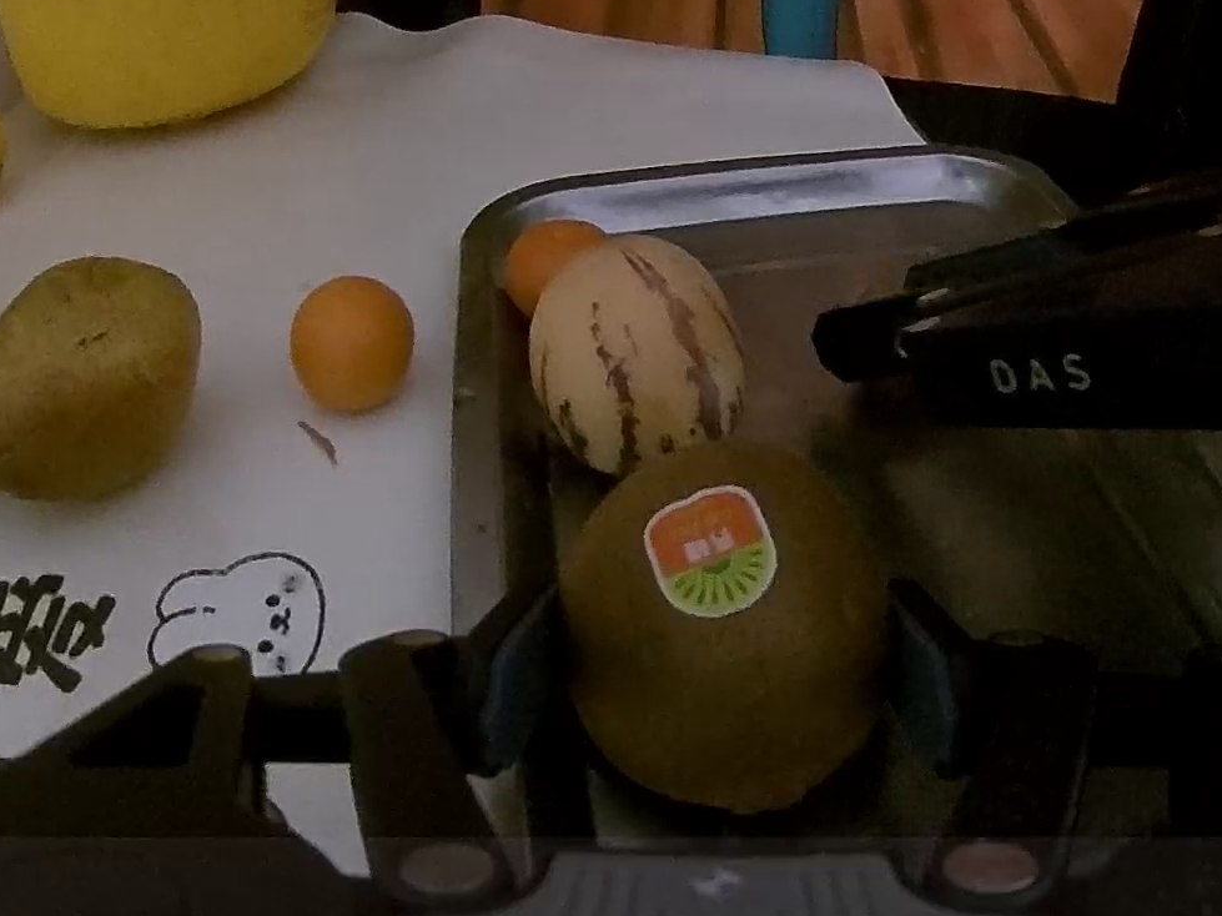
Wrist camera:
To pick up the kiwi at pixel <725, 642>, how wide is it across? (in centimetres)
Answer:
Looks like 4.9 centimetres.
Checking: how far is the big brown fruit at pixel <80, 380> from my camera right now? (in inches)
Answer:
It's about 6.5 inches away.
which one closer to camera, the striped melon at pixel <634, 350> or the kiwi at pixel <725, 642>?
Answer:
That's the kiwi.
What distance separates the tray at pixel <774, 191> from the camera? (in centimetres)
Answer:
The depth is 32.3 centimetres.
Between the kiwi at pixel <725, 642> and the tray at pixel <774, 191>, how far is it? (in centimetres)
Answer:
Straight line: 22.1 centimetres.
